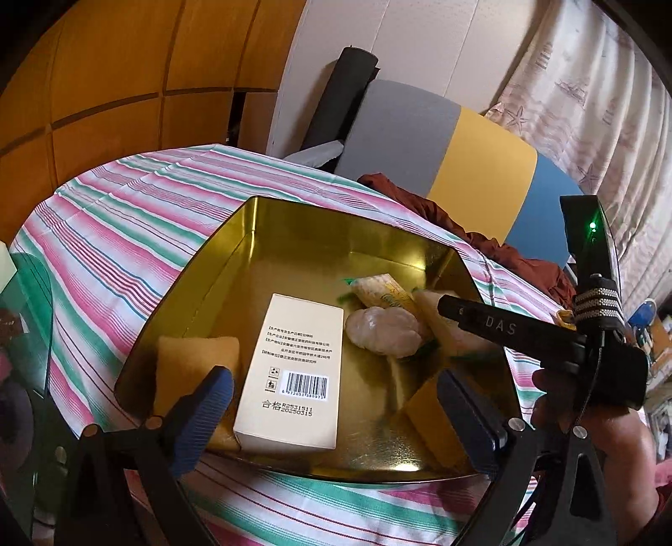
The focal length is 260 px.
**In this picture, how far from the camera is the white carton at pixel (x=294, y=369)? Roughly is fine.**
Its depth is about 134 mm.

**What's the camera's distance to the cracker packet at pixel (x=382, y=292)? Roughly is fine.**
That's 251 mm.

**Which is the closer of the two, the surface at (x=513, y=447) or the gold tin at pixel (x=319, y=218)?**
I'd say the surface at (x=513, y=447).

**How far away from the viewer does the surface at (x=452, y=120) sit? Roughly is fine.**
Maybe 749 mm.

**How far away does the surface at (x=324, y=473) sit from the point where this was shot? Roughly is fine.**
I'd estimate 138 mm.

